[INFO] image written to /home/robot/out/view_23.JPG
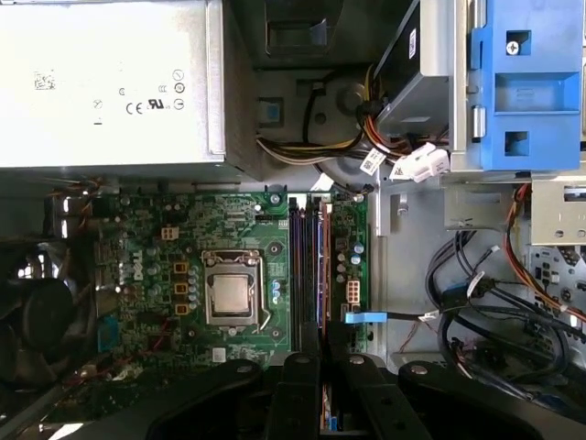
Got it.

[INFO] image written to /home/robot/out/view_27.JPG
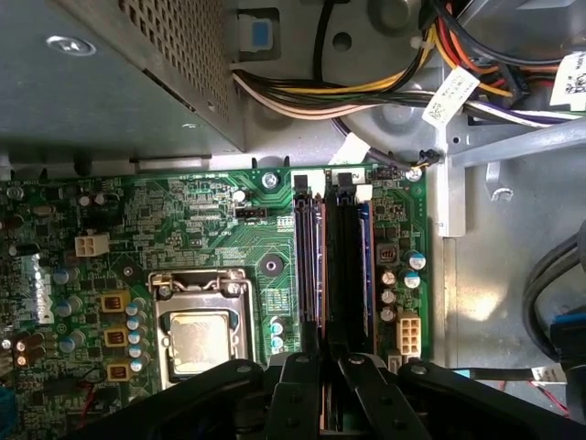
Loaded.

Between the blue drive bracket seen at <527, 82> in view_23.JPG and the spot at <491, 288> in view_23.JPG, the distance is 20.9 cm.
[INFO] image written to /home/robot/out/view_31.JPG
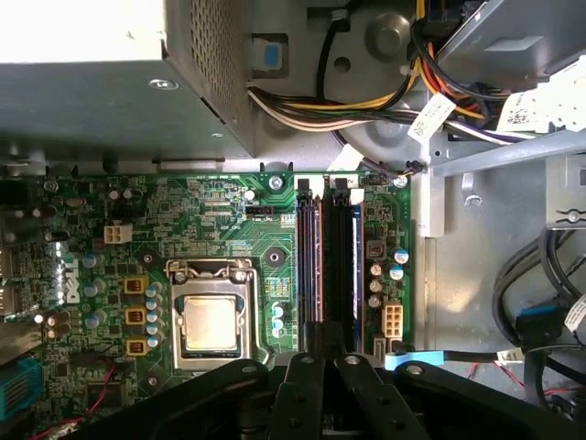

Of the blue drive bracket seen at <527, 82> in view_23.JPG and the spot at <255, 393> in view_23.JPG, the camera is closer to the spot at <255, 393> in view_23.JPG.
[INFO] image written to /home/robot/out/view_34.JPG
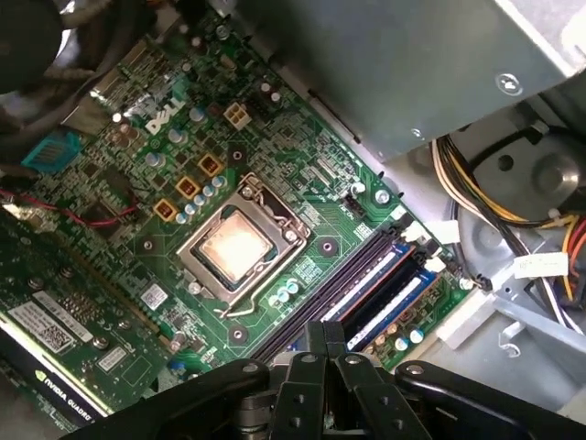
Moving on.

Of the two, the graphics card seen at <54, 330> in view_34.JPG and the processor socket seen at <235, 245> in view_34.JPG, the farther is the processor socket.
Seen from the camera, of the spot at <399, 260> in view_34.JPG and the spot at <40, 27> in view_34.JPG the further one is the spot at <399, 260> in view_34.JPG.
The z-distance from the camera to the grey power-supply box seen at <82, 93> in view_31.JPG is 8.7 cm.
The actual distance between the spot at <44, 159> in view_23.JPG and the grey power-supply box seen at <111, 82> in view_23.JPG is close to 4.9 cm.
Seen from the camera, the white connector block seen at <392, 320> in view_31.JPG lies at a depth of 20.5 cm.
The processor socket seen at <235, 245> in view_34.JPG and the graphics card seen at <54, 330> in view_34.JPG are 9.5 cm apart.
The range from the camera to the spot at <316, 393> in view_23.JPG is 9.1 cm.
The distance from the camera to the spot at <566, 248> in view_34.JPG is 18.2 cm.
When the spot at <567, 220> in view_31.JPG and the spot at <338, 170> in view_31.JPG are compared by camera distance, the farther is the spot at <338, 170> in view_31.JPG.
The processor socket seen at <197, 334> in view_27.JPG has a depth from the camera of 18.5 cm.
